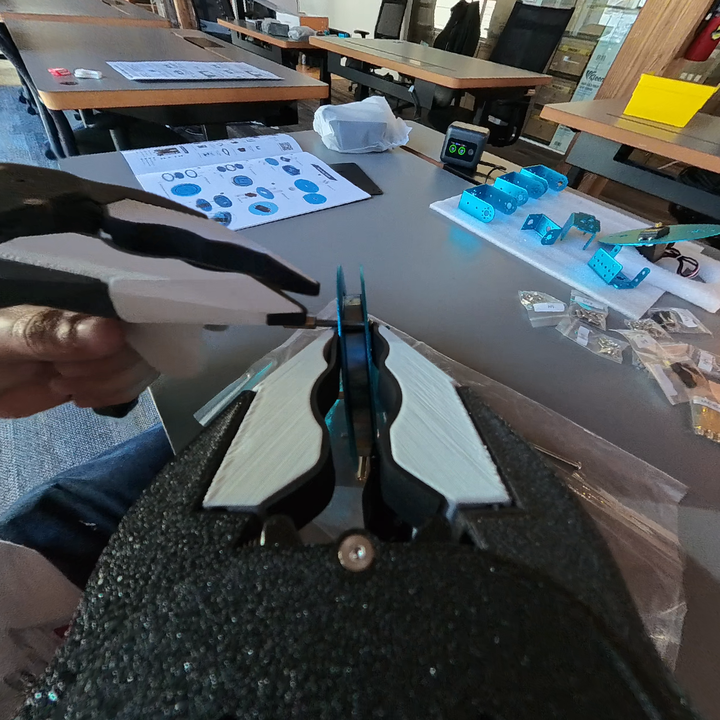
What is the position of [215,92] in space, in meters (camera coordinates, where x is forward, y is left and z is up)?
(0.819, 0.393, 0.725)

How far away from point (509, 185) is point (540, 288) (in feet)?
0.791

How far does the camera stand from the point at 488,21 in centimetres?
341.4

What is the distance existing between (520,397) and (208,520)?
0.836 ft

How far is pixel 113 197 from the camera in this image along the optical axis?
0.466 feet

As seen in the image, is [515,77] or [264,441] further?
[515,77]

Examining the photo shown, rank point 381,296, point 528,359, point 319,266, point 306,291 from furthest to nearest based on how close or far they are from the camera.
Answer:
1. point 319,266
2. point 381,296
3. point 528,359
4. point 306,291

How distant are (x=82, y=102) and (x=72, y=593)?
99.2cm

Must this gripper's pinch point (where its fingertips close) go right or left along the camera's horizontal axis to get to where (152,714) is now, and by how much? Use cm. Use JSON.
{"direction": "left", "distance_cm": 2.4}

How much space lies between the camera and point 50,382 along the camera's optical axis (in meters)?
0.153

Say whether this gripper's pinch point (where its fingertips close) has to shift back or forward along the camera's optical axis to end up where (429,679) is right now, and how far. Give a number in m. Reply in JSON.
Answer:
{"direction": "back", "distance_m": 0.113}

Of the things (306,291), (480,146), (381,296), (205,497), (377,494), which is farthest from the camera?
(480,146)

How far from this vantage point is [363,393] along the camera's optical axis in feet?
0.425

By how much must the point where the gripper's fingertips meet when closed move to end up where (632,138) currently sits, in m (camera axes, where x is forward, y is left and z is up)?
(0.762, -0.827, 0.654)

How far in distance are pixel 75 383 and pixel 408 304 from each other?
0.268 m

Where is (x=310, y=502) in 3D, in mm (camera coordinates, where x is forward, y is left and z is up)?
(72, 12, -34)

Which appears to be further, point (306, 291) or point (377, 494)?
point (377, 494)

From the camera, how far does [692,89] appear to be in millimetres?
946

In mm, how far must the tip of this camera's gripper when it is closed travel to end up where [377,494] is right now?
111

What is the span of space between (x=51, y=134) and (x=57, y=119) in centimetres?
46.3

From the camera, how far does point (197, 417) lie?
8.64 inches

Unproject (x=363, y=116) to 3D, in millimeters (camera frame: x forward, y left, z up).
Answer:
(573, -7, 461)

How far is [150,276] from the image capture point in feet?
0.342

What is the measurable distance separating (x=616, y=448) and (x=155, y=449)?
0.500 m

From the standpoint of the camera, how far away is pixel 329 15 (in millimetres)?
4724

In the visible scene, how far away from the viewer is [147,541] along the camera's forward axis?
0.057 m

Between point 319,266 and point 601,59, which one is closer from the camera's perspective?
point 319,266
